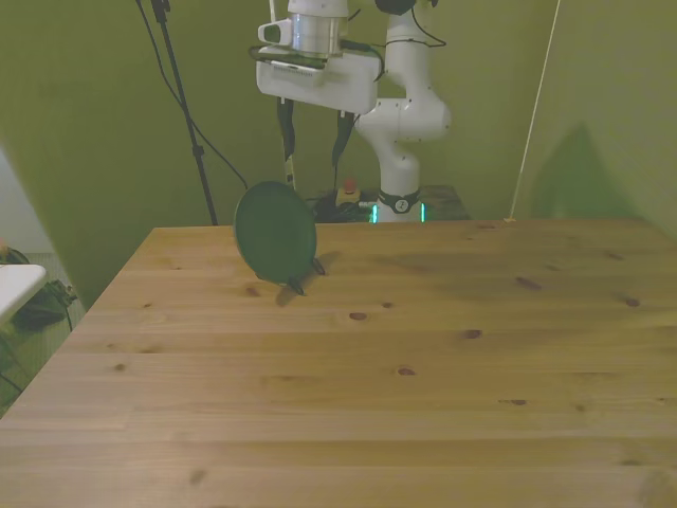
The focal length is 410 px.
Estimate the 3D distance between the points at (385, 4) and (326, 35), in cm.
11.0
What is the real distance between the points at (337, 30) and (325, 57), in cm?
4.1
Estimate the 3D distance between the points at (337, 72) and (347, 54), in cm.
2.8
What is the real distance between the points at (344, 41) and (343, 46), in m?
0.006
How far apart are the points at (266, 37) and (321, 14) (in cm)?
10.0
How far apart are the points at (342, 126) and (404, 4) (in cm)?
19.2
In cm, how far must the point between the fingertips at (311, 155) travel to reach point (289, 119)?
7.0
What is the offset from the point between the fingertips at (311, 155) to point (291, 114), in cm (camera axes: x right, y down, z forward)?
-3.2, -6.1, -2.6
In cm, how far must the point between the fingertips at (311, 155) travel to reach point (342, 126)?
9.0
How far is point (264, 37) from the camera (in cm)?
60.6
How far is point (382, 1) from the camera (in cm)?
59.6
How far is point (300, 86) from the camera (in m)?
0.637
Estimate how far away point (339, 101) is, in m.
0.623
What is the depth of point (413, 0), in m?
0.599
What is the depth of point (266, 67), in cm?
64.6
